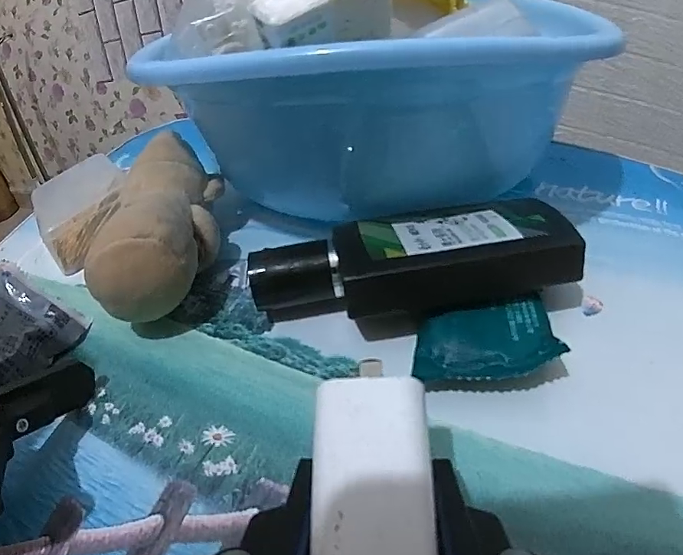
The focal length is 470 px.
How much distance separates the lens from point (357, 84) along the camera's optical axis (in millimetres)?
151

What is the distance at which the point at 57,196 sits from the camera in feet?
0.835

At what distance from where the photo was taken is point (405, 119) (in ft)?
0.545

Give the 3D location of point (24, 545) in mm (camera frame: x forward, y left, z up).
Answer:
(116, 114, -86)

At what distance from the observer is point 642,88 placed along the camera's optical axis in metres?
0.586

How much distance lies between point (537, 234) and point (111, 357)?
0.570 feet

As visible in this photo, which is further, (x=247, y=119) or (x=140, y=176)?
(x=140, y=176)

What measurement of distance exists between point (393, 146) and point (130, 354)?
0.438ft

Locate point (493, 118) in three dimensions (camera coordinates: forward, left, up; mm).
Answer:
(172, -58, 65)

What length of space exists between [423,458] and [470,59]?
0.376ft

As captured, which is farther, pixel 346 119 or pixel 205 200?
pixel 205 200

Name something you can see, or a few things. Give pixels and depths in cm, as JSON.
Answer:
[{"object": "black bottle", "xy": [442, 262], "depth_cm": 15.0}, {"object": "table", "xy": [649, 370], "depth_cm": 14.3}, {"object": "green sachet", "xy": [488, 343], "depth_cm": 14.8}, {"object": "white plug charger", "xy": [374, 431], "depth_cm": 9.7}]

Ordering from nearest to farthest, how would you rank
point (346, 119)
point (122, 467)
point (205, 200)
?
point (122, 467) → point (346, 119) → point (205, 200)

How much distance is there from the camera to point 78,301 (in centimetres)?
21.4

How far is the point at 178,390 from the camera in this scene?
0.162m

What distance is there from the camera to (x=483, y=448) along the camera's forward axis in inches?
5.10

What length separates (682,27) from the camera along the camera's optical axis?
48.8 centimetres
